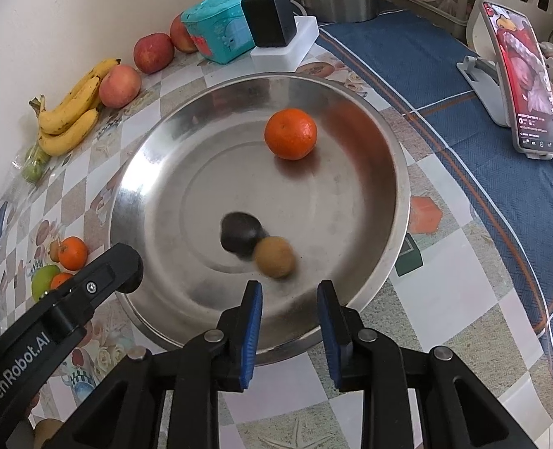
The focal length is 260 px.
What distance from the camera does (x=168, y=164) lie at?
22.4 centimetres

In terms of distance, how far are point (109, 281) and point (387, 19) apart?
45.9cm

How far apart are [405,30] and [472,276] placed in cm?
34.0

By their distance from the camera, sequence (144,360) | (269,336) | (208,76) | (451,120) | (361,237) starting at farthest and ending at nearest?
1. (208,76)
2. (451,120)
3. (361,237)
4. (269,336)
5. (144,360)

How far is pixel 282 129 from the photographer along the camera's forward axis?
0.173m

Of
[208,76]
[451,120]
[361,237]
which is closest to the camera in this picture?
[361,237]

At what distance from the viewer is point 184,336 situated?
0.141 metres

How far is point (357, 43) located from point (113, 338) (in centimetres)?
41.9

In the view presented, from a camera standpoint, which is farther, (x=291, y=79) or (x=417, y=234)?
(x=291, y=79)

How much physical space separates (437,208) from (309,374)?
0.142 metres

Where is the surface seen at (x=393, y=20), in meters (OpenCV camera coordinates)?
(0.177, -0.318, 0.266)

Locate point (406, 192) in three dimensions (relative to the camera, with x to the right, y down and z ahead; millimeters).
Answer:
(74, -19, 132)

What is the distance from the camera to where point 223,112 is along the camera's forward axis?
224mm

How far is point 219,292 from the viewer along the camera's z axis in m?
0.170

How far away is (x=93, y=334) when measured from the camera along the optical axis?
18.3 cm

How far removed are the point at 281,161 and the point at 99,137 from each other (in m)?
0.301

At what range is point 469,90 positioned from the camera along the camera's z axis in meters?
0.187

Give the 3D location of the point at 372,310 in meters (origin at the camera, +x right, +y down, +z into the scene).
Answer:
(0.059, 0.053, 0.143)

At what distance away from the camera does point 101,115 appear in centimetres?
34.1

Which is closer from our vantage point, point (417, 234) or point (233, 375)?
point (233, 375)

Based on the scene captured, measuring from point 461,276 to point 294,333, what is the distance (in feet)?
0.381

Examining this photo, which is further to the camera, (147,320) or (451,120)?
(451,120)

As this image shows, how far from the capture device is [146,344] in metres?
0.168
